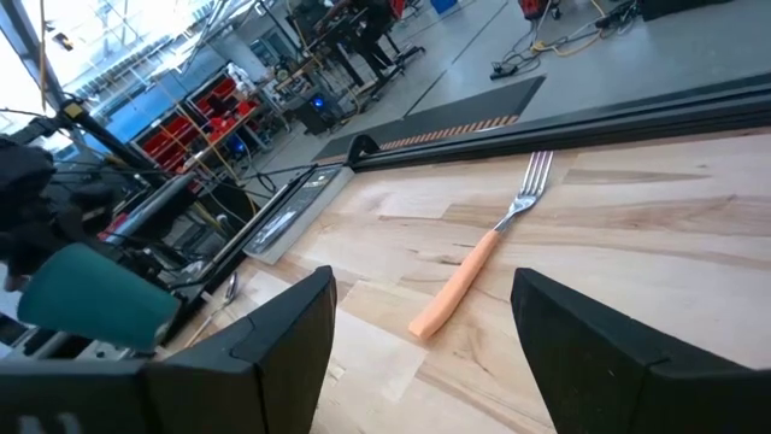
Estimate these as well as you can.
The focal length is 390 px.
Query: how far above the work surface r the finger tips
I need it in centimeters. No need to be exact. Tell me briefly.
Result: The drop is 15 centimetres.
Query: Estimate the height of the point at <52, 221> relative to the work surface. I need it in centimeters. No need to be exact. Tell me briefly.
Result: It's 24 centimetres up.
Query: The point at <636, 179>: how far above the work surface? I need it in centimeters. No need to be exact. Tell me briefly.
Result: Its height is 0 centimetres.
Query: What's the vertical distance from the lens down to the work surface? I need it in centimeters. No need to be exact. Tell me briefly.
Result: The camera is at 22 centimetres.
